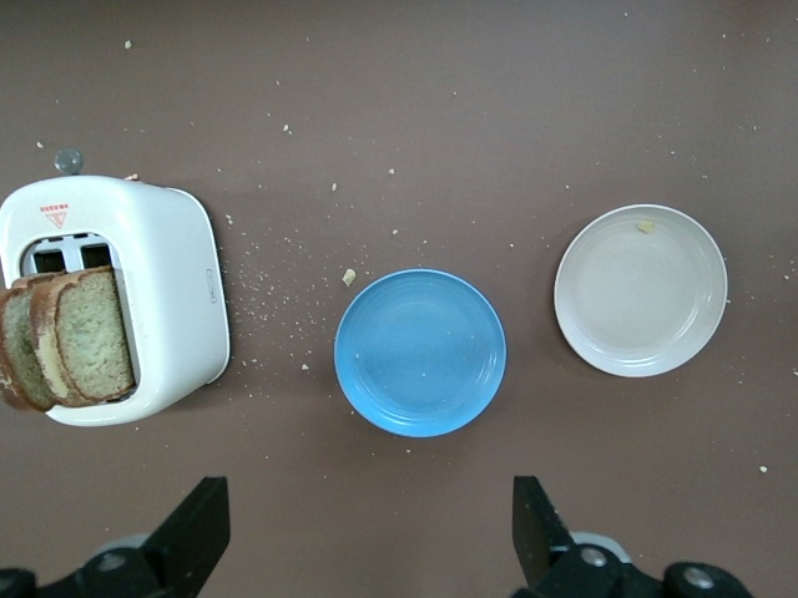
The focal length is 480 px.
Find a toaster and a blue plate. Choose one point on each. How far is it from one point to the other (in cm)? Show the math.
Toaster: at (67, 223), depth ≈ 40.6 cm
Blue plate: at (419, 341), depth ≈ 57.1 cm
Difference across the image ≈ 32.4 cm
Depth difference = 57.1 - 40.6 = 16.5 cm
Straight-line distance = √(difference across the image² + depth difference²) = √(32.4² + 16.5²) = 36.4 cm
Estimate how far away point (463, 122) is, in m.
0.548
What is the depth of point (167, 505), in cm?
60.4
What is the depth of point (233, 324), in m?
0.577
